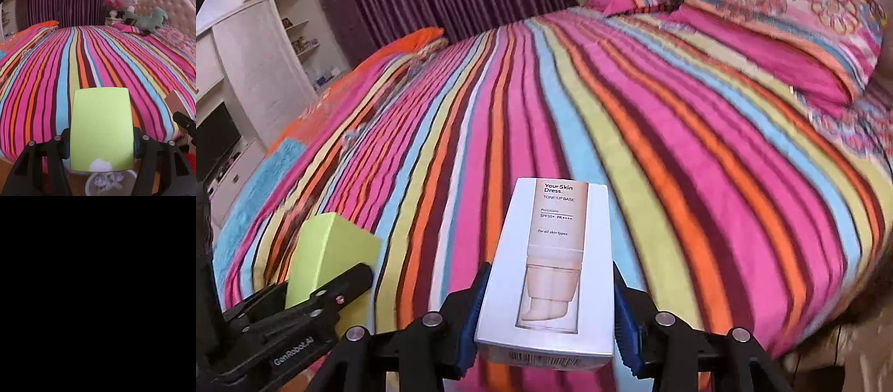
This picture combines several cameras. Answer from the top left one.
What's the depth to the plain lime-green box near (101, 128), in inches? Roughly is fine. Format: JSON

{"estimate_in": 3}

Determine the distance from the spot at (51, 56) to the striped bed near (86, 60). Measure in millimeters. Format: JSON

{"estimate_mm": 201}

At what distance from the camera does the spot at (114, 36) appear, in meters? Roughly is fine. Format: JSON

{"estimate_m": 0.67}

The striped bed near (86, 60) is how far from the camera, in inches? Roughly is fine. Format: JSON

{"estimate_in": 14}

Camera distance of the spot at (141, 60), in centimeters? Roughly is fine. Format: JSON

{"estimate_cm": 40}

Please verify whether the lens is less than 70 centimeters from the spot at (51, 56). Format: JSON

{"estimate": true}

